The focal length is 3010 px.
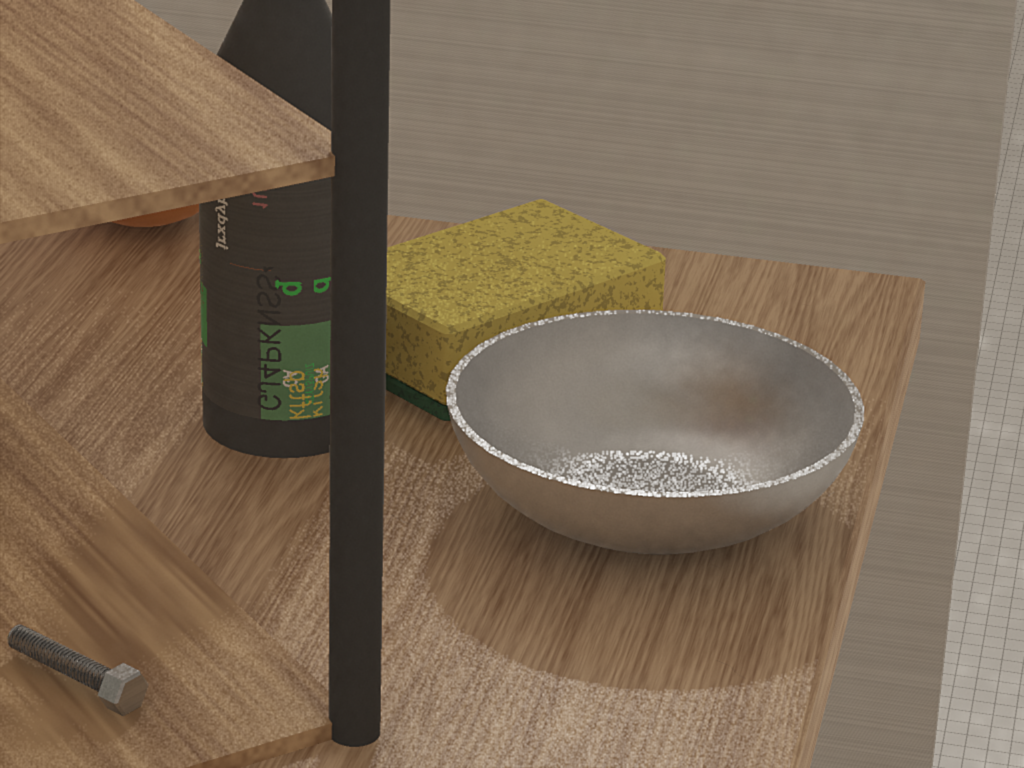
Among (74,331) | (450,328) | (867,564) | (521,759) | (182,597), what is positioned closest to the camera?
(521,759)

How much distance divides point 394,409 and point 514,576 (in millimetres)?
127

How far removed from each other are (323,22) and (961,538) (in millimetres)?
2002

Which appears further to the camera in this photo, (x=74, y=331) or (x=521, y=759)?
(x=74, y=331)

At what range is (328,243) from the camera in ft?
3.36

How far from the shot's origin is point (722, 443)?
1058 millimetres

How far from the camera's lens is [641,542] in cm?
96.9

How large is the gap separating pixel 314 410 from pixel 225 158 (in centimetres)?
25.1

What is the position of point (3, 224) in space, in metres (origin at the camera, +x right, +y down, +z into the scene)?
(-0.129, -0.041, 0.765)

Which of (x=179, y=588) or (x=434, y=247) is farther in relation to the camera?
(x=434, y=247)

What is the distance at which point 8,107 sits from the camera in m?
0.84

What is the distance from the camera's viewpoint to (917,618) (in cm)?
164.2

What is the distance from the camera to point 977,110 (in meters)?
1.51

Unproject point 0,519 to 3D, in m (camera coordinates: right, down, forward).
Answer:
(-0.170, 0.045, 0.997)

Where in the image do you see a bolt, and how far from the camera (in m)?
(109, 683), 0.888 m

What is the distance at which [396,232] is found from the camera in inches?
48.69

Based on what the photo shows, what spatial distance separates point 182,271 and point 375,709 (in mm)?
349

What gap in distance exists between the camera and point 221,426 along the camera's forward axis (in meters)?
1.06
